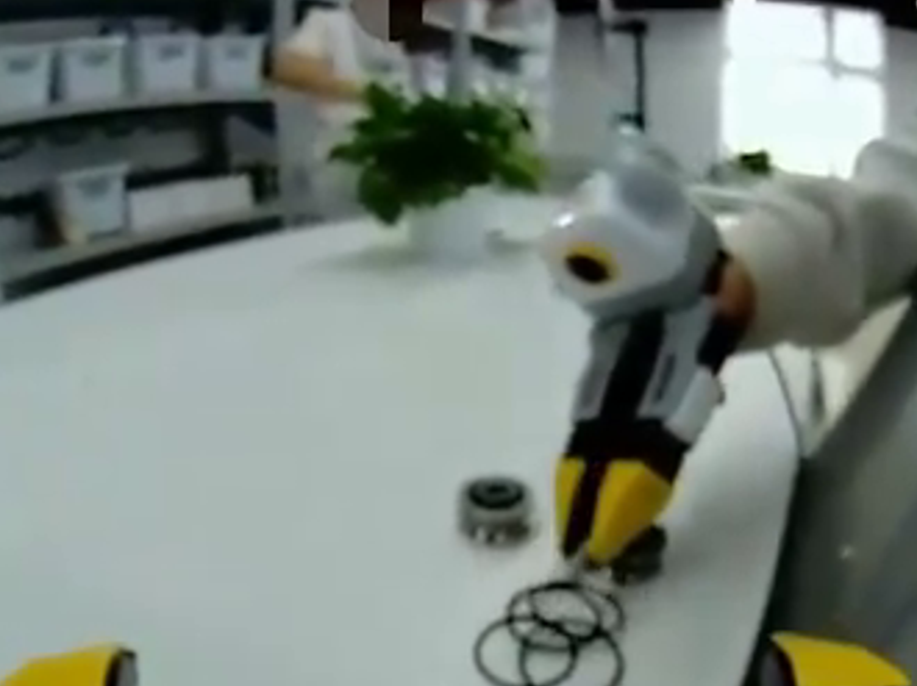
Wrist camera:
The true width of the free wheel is 3.8 centimeters.
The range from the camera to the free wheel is 29.8 centimeters.
